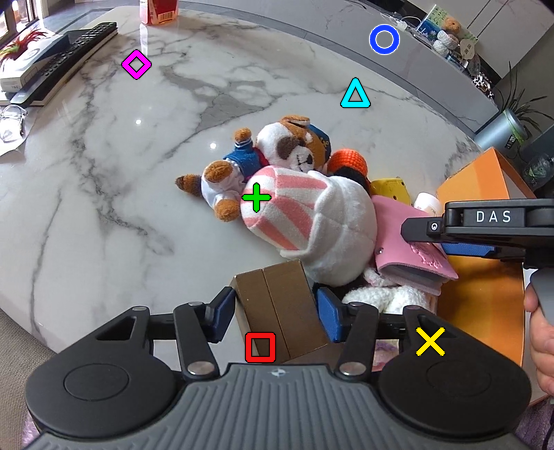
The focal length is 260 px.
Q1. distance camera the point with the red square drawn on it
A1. Approx. 4.7in.

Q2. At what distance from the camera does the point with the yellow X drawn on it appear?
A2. Approx. 2.6in.

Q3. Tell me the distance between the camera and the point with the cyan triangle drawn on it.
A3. Approx. 13.7in.

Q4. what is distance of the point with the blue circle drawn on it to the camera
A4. Approx. 42.6in.

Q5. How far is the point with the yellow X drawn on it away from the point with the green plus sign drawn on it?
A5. Approx. 4.9in.

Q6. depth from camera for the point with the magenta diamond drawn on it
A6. Approx. 10.2in.

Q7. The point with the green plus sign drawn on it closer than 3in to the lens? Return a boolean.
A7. False

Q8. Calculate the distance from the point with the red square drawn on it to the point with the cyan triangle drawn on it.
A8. Approx. 14.9in.

